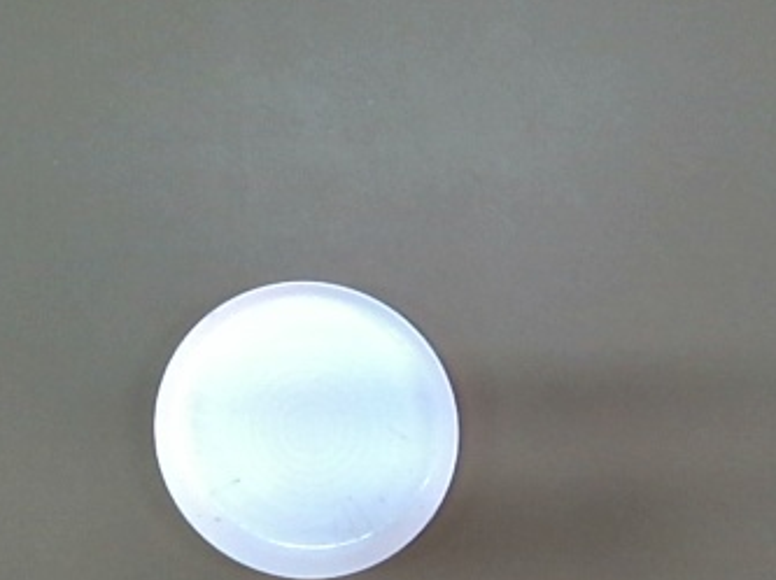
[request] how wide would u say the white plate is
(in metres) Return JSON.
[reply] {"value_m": 0.184}
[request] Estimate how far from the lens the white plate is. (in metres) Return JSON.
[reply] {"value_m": 0.557}
